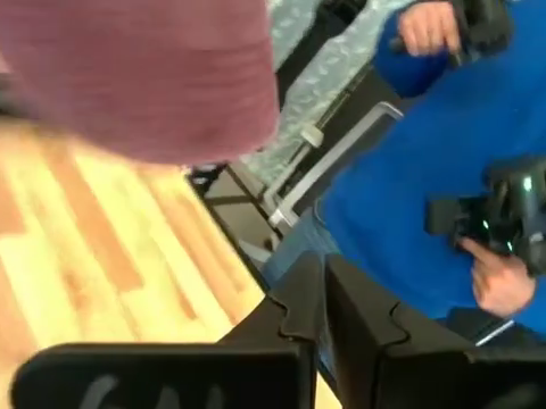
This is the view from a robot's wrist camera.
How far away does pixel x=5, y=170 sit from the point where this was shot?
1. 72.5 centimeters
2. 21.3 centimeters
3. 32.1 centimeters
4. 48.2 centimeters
4. 48.2 centimeters
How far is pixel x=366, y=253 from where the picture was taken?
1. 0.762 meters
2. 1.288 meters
1. 0.762 meters
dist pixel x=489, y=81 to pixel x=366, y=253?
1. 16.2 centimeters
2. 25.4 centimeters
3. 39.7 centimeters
3. 39.7 centimeters
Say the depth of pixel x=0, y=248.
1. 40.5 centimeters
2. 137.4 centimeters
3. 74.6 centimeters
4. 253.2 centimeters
1. 40.5 centimeters
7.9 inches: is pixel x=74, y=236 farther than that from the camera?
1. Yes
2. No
1. Yes
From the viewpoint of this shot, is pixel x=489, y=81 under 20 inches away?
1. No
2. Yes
1. No
